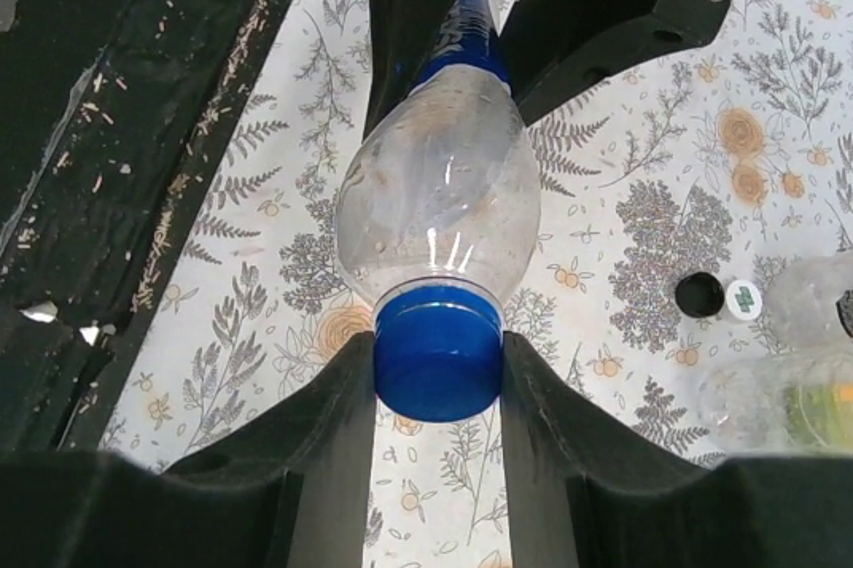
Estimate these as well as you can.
Q1. Suppose a gust pushed the black cap at (x=697, y=291) rightward in the camera's view. Would that bring it nearer to the blue cap at (x=436, y=331) side to side? Answer in JSON.
A1. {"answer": "no"}

Q2. After spinning the image half a turn, is the black cap at (x=697, y=291) on the left-hand side? Answer in JSON.
A2. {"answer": "yes"}

Q3. If someone said the blue cap at (x=436, y=331) is to the right of the white cap at (x=743, y=301) in this photo, would they be right? Answer in JSON.
A3. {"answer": "no"}

